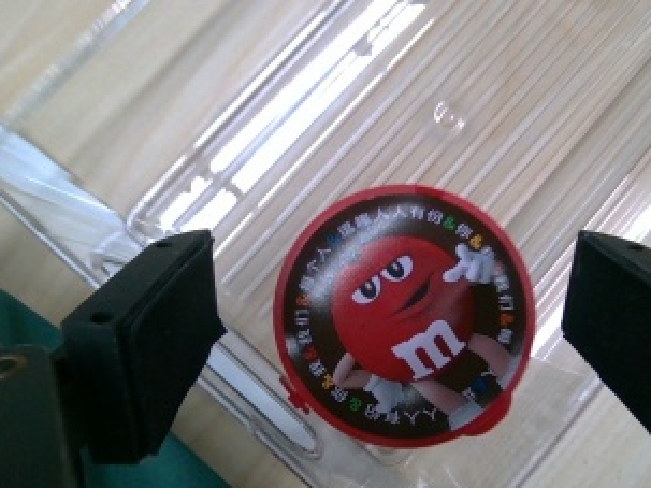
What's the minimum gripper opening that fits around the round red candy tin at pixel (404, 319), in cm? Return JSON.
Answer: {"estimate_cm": 6.2}
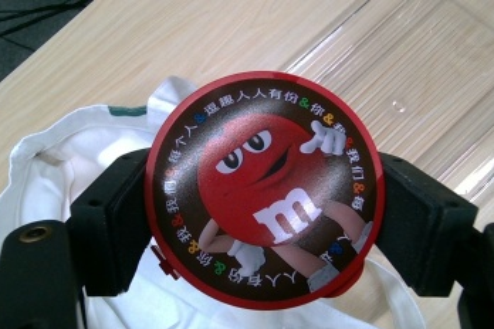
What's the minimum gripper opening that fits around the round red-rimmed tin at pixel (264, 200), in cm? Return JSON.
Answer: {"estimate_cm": 6.7}
